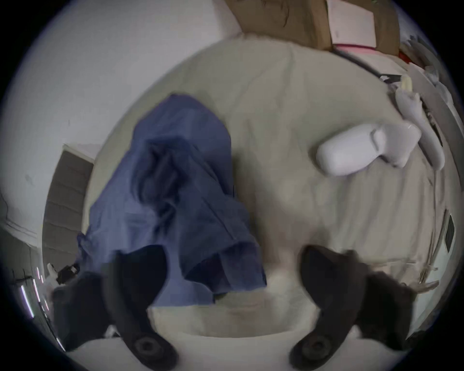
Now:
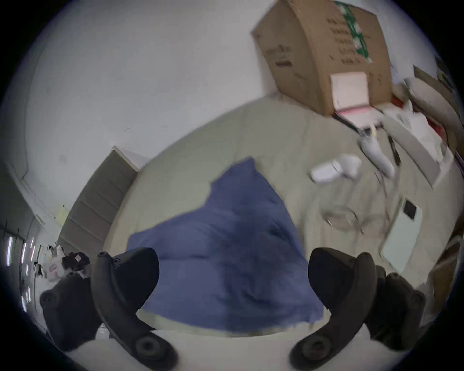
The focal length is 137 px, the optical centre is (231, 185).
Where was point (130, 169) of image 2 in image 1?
[86, 163]
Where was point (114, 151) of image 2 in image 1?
[64, 150]
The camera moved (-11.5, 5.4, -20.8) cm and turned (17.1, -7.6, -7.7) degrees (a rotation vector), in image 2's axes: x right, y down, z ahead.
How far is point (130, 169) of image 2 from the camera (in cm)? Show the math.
Match in image 1: (86, 163)
Lens distortion: too large to triangulate
Estimated depth ≈ 113.7 cm
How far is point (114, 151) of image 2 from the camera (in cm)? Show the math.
Match in image 1: (64, 150)
Lens distortion: too large to triangulate
Estimated depth ≈ 99.0 cm
